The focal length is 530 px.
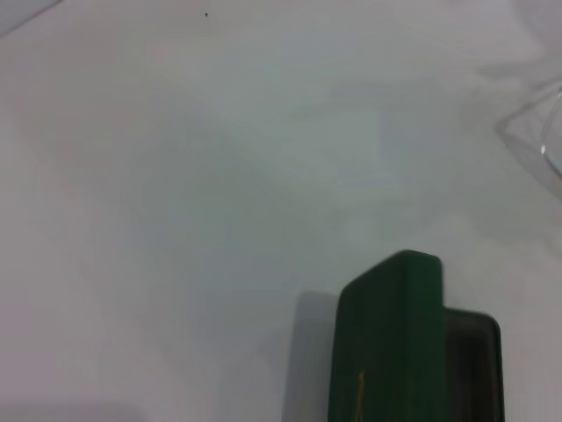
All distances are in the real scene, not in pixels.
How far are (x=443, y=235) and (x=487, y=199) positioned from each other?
0.122ft

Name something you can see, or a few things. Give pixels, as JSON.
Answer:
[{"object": "lid", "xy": [391, 344]}, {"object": "clear glasses", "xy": [536, 132]}]

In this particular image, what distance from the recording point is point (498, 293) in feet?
0.917

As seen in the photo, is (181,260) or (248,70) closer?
(181,260)

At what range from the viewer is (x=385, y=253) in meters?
0.283

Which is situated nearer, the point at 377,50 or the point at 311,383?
the point at 311,383

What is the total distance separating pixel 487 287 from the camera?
28.1 centimetres

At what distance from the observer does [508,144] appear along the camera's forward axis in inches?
12.51

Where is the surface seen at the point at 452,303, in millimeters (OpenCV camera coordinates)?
(90, 46, 274)

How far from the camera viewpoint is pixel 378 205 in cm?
29.4

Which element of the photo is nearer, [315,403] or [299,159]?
[315,403]

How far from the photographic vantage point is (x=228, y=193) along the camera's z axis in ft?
0.956

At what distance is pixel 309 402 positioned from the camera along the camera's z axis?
0.817 feet

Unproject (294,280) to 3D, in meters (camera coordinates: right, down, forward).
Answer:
(0.010, 0.035, 0.274)

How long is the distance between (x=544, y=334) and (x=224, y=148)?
19.4 centimetres

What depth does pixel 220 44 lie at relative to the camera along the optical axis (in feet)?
1.109

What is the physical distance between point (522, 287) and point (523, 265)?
0.044 feet
